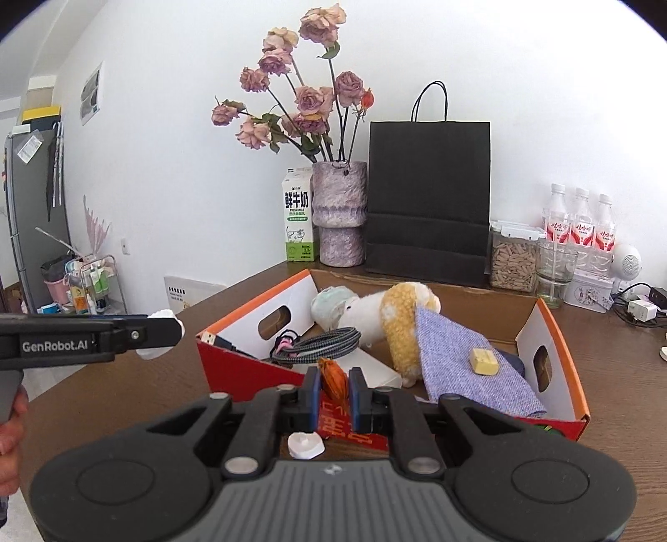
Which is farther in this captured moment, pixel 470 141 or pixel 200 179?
pixel 200 179

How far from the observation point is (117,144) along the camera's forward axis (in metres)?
1.130

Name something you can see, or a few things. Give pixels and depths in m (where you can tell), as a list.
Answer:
- purple cloth (463, 367): 0.246 m
- coiled braided cable (321, 344)
- plush toy (396, 321): 0.305 m
- yellow block (484, 361): 0.236 m

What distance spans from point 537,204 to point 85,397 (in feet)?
2.828

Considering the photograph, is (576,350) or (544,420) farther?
(576,350)

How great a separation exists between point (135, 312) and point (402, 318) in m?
1.714

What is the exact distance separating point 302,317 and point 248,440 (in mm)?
351

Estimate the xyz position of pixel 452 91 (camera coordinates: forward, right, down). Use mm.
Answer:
(537, 262, -467)

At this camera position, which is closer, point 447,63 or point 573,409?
point 573,409

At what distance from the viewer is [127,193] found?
120.0 cm

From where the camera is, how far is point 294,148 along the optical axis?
30.09 inches

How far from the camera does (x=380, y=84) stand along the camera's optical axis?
0.599 m

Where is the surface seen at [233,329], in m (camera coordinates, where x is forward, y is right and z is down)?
(0.306, -0.103, 0.029)

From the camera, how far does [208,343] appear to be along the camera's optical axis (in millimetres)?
258

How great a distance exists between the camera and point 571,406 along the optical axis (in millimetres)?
169

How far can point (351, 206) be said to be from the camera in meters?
0.646

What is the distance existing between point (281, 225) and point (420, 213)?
17.28 inches

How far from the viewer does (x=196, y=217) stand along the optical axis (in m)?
1.019
